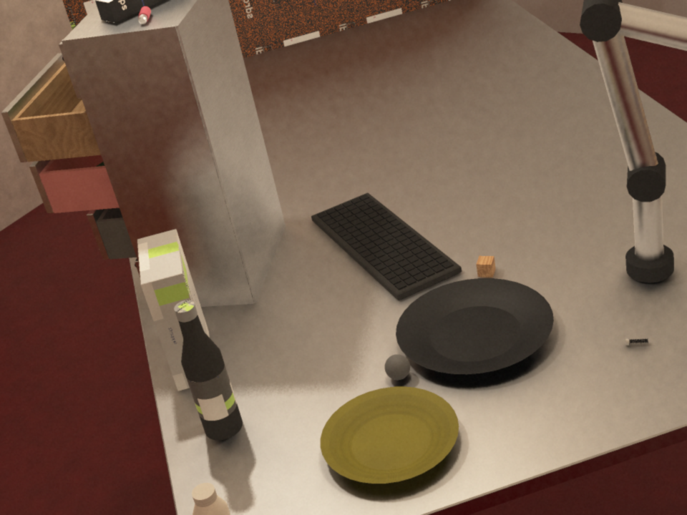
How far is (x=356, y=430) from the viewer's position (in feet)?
5.13

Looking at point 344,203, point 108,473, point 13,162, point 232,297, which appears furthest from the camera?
point 13,162

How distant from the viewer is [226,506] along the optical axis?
1.37 metres

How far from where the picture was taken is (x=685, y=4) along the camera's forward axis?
161.92 inches

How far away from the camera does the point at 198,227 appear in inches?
72.12

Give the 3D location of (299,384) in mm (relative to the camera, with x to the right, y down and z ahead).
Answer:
(-70, 202, 1688)

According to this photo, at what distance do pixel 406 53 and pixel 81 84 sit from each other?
1.23m

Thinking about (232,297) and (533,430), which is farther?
(232,297)

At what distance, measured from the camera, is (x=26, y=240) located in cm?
380.8

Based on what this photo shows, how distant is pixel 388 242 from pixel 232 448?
1.793ft

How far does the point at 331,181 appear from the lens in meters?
2.24

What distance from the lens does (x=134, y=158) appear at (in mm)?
1774

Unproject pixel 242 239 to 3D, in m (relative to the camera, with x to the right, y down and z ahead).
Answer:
(-0.176, -0.031, 1.860)

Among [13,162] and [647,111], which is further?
[13,162]

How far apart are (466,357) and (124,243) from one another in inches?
25.68

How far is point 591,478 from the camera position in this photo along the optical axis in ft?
7.72

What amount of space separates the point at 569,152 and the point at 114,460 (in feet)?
4.55
